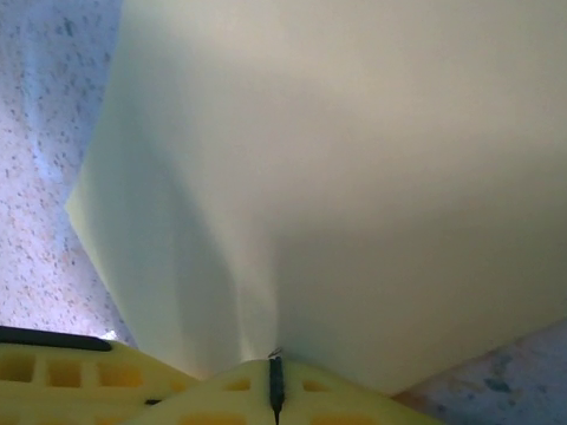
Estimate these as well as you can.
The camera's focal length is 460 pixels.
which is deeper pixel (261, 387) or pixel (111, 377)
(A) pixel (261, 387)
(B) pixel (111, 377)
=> (B) pixel (111, 377)
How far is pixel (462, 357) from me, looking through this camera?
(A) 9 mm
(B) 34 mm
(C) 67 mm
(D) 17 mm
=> (C) 67 mm
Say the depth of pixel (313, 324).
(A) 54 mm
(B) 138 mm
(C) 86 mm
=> (C) 86 mm
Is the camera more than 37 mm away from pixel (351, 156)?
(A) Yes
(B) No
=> (A) Yes
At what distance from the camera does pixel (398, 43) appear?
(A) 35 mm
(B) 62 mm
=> (B) 62 mm
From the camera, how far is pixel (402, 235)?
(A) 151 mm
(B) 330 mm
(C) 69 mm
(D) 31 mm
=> (C) 69 mm
